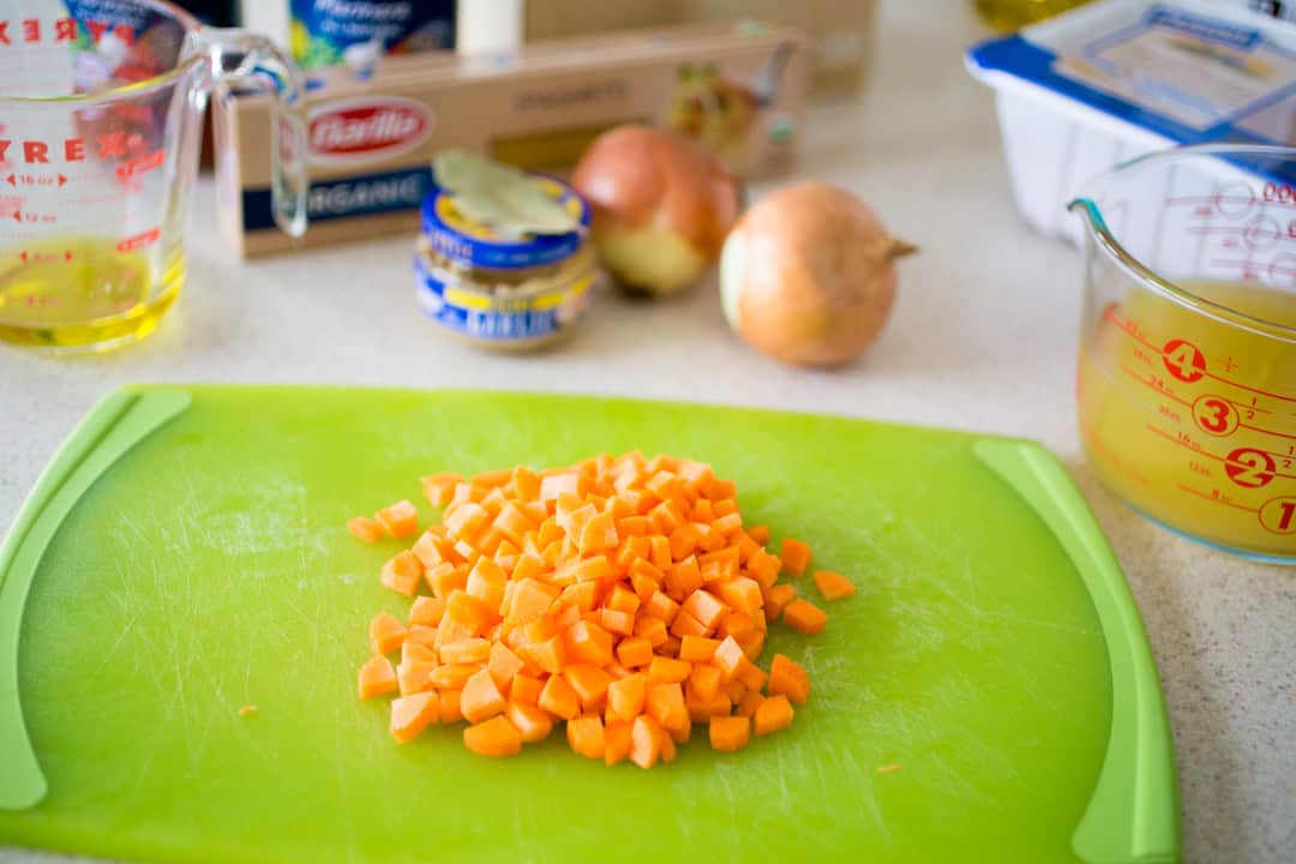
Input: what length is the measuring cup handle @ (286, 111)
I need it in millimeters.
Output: 84
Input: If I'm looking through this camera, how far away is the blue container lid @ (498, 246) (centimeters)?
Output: 78.2
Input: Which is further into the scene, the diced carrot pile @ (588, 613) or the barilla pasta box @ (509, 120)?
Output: barilla pasta box
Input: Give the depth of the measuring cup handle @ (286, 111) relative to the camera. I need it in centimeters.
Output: 78.7
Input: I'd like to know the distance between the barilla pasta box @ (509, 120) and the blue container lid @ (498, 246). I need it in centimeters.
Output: 11.9
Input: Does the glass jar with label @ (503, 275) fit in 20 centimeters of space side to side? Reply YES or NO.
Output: YES.
